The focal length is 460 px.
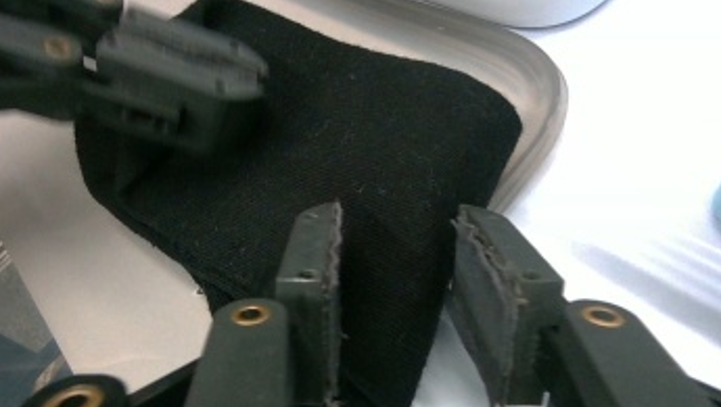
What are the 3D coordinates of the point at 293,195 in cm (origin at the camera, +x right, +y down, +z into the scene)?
(-1.6, -0.2, 10.9)

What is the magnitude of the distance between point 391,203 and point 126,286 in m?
0.106

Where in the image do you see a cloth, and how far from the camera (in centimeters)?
(377, 140), 10.8 centimeters

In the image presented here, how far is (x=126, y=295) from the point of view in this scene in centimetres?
15.1

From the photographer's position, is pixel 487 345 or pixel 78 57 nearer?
pixel 487 345

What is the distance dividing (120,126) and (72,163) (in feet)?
0.318

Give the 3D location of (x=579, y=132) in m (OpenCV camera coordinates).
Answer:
(0.067, -0.022, 0.138)

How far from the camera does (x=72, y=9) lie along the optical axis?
12.4 centimetres

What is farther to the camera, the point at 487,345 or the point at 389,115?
the point at 389,115

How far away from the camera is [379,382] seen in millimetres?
87

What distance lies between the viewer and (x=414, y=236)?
0.095 m

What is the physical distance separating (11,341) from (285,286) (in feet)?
0.462

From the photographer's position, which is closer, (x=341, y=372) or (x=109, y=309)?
(x=341, y=372)

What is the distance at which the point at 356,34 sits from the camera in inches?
7.43

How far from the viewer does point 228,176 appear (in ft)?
0.404

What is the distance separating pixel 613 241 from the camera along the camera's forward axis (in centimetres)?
12.0

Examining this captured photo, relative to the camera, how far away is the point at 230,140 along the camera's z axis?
116 millimetres

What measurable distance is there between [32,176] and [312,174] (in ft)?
0.519
